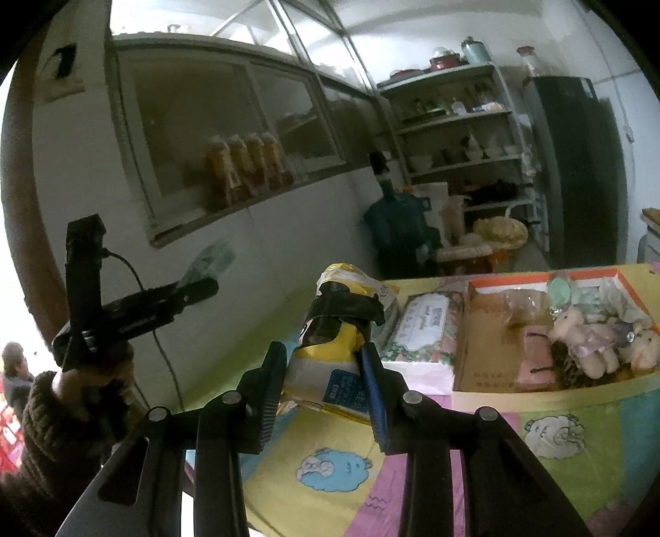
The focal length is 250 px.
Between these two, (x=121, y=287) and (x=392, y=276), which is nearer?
(x=121, y=287)

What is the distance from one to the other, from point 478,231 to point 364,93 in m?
1.371

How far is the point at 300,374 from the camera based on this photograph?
4.23 inches

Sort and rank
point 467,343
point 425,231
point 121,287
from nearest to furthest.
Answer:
point 467,343 < point 121,287 < point 425,231

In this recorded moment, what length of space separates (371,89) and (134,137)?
76.66 inches

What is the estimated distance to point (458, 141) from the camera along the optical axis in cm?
162.7

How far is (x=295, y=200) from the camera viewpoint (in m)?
0.726

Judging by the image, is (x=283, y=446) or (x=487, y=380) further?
(x=283, y=446)

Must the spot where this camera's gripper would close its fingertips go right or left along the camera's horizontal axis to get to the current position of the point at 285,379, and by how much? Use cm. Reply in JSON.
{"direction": "left", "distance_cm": 1.9}

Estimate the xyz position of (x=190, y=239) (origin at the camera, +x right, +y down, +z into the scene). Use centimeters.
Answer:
(-26.7, -8.6, 45.2)

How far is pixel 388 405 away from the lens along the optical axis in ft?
0.242

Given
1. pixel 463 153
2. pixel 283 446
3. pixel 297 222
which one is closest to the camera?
pixel 283 446

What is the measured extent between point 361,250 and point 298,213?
39.2 centimetres

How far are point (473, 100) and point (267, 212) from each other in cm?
204.3

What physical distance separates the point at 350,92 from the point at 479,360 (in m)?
1.921

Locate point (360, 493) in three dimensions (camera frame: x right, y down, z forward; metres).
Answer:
(0.033, 0.192, 0.171)

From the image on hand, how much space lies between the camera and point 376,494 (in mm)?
164

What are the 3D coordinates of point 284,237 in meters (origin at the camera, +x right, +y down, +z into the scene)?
(-0.110, -0.121, 0.675)

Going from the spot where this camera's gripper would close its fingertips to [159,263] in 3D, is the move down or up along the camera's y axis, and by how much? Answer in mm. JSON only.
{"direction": "up", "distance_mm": 71}

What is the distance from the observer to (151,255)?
0.381m

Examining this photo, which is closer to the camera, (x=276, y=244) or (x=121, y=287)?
(x=121, y=287)

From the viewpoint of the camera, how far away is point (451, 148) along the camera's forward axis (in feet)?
5.437

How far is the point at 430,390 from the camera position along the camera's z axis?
0.793 feet

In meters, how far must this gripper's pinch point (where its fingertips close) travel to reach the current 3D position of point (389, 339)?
0.174

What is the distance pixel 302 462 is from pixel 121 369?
20.6cm

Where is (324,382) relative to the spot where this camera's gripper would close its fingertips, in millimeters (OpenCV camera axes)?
(-1, 7, -24)

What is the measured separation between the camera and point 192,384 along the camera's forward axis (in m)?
0.419
